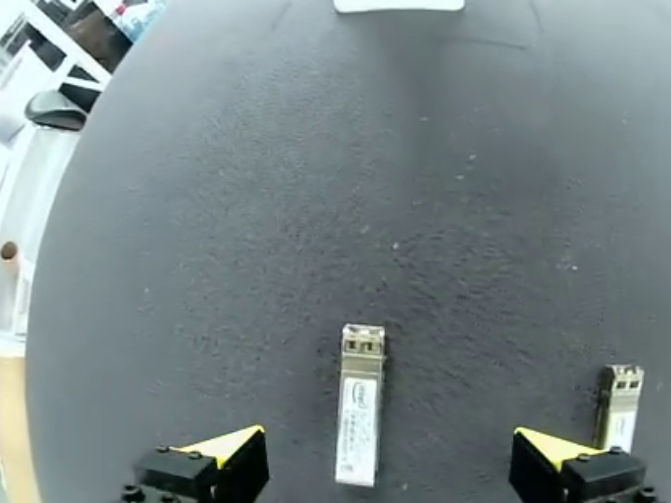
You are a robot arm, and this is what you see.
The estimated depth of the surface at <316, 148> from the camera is 144 mm.
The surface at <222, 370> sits 123 mm from the camera.
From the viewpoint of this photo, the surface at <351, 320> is 117 mm away.
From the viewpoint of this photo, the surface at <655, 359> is 81 mm away.
